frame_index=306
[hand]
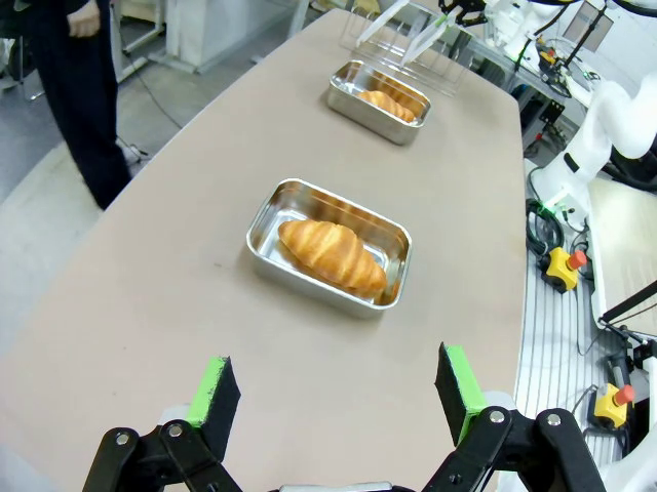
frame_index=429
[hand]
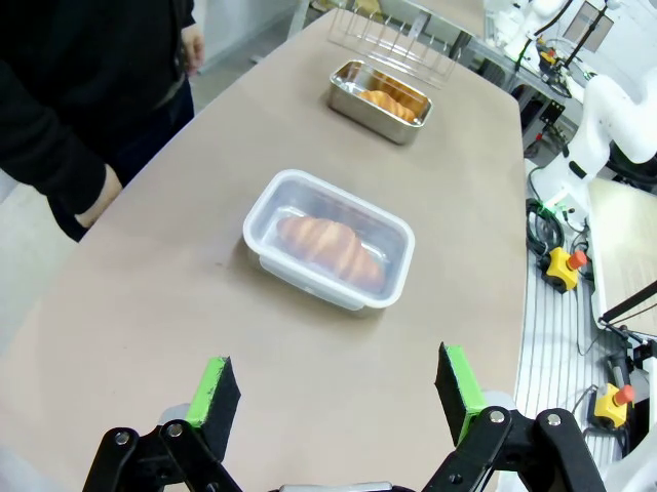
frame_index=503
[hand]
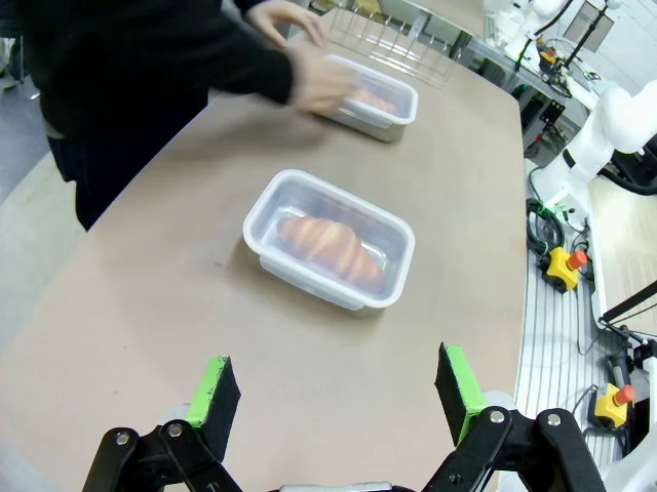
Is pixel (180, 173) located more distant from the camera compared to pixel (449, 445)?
yes

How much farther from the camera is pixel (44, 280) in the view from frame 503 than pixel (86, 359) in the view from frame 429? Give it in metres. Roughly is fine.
0.79

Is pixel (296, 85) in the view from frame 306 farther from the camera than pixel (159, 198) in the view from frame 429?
yes

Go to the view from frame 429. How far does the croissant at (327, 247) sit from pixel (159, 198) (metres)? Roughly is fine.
0.23

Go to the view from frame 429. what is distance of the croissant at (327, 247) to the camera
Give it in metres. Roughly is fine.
0.44

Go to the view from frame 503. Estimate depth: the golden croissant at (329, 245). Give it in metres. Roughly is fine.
0.44

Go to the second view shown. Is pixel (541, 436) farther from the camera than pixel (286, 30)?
no

